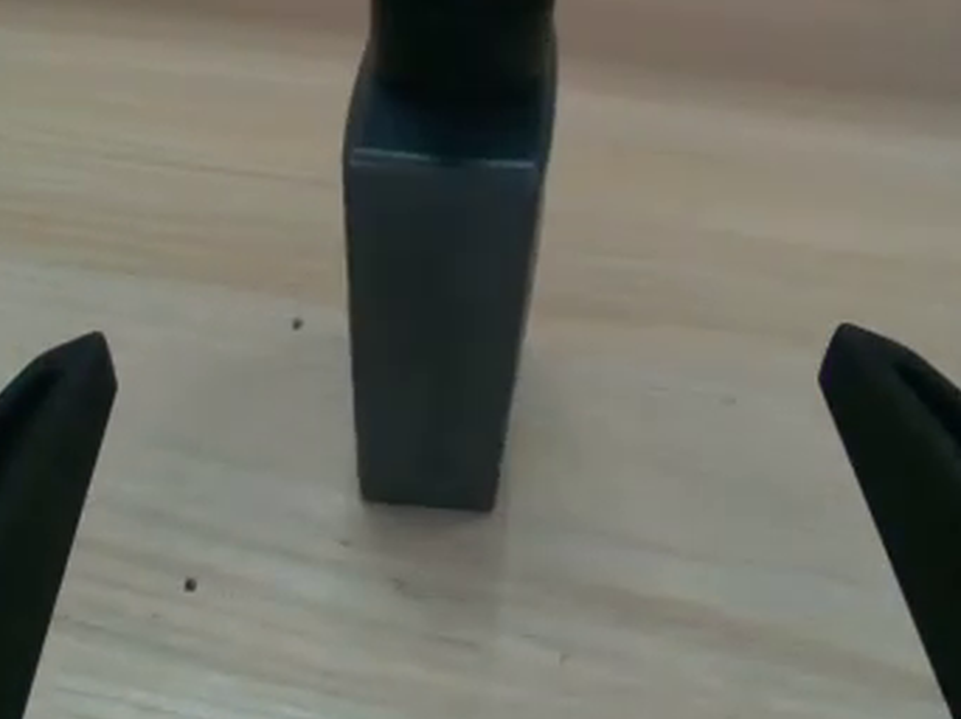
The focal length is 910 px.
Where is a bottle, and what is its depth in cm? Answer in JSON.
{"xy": [453, 259], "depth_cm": 16.4}
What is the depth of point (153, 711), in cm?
19.2
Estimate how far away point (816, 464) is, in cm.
24.4
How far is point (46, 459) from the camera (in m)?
0.098
